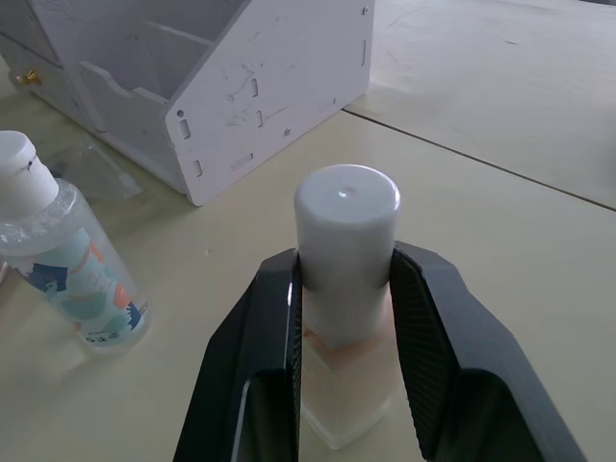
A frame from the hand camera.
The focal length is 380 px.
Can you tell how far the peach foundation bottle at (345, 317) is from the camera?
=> 9.7 centimeters.
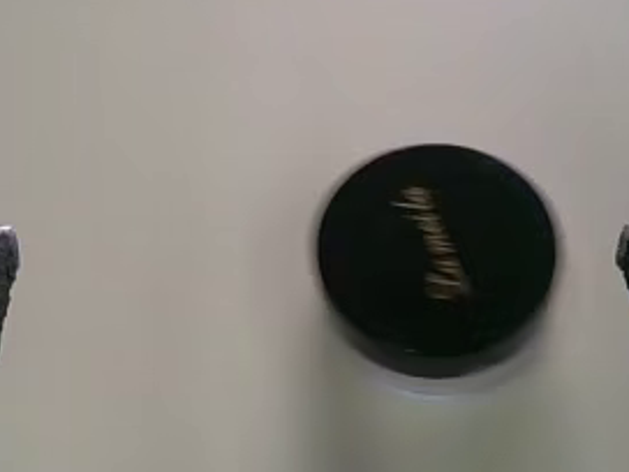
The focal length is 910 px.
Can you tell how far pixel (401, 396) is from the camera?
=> 20.4 centimeters.
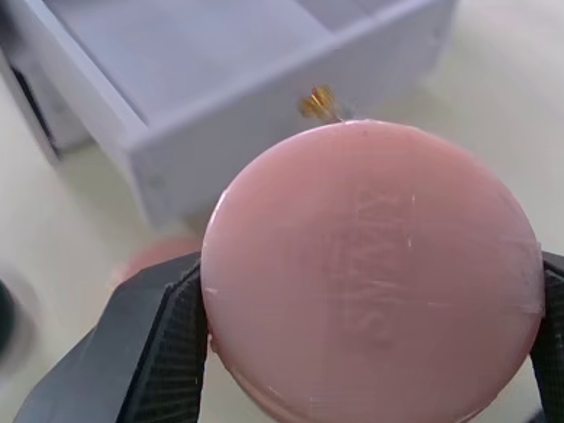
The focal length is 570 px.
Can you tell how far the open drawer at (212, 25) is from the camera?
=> 24.6 centimeters.
